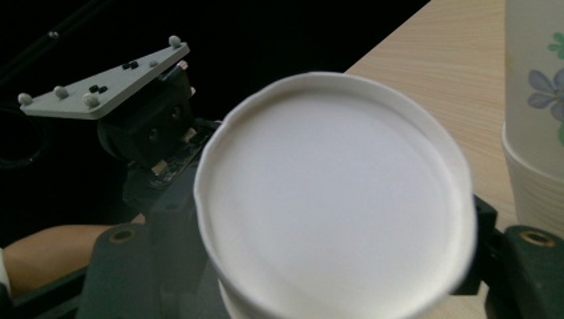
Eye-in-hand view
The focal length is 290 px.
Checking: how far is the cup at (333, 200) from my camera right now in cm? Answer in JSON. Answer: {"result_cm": 6.8}
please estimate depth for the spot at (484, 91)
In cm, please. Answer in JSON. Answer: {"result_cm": 30.6}
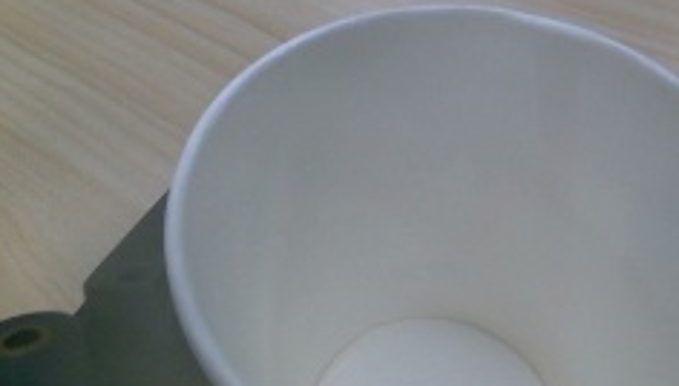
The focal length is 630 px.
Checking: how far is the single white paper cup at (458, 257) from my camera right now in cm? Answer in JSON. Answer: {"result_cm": 12.5}
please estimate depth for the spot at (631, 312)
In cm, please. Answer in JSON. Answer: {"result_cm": 9.1}
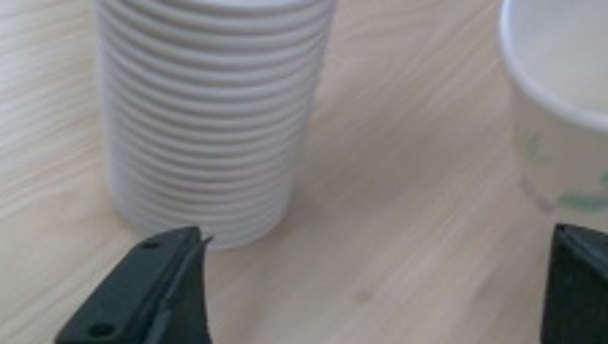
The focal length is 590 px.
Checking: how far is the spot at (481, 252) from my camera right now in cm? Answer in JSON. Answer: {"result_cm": 24.6}
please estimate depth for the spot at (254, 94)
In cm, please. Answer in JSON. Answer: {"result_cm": 17.6}
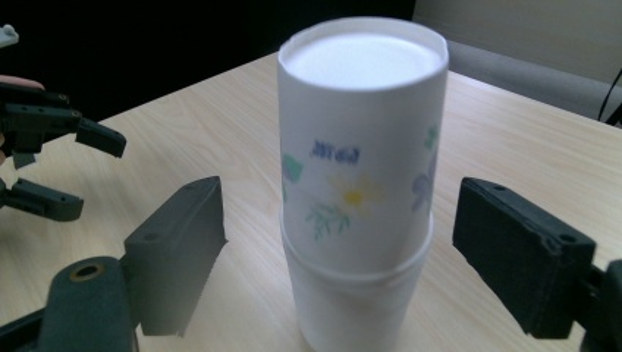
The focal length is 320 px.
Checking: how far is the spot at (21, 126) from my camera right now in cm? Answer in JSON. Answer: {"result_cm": 24.9}
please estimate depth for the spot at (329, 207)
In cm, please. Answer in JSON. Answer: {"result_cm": 11.3}
